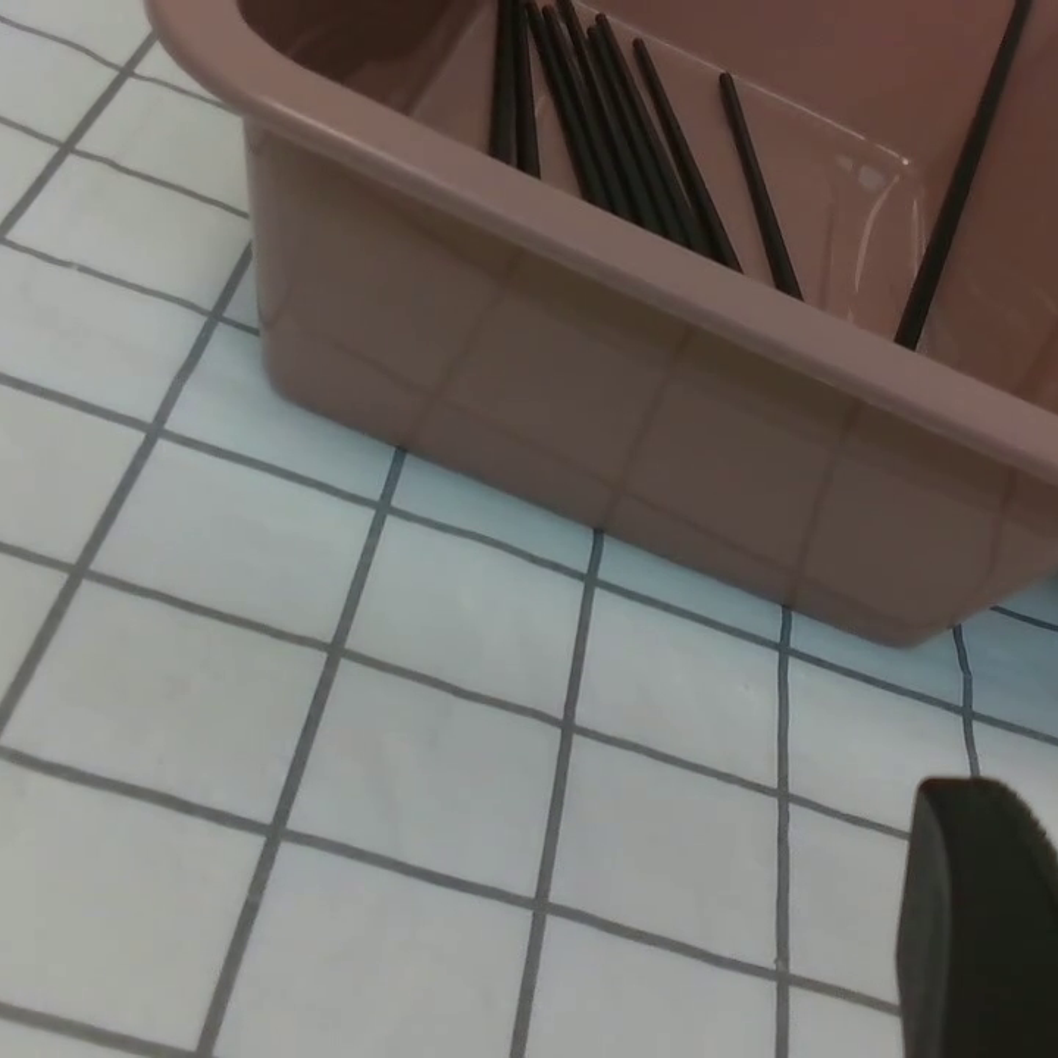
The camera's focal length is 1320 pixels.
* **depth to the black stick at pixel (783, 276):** 39 cm.
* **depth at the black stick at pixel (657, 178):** 40 cm.
